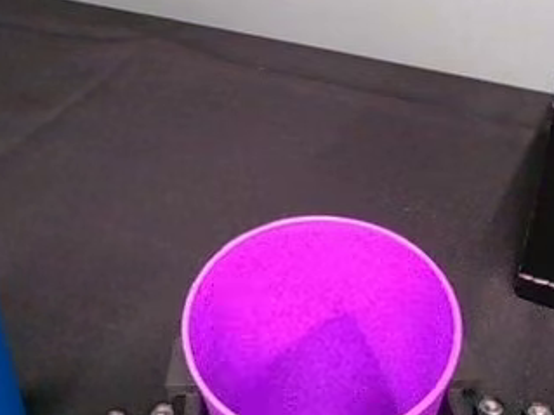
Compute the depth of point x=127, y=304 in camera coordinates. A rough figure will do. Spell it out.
twenty-seven centimetres
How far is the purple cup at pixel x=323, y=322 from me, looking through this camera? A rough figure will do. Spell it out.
twenty centimetres
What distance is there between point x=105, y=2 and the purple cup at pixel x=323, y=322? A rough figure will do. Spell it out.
seventy-seven centimetres
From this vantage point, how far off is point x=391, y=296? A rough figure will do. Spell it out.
eighteen centimetres
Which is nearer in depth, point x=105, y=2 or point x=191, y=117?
point x=191, y=117
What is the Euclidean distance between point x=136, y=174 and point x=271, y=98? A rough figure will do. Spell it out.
nine centimetres
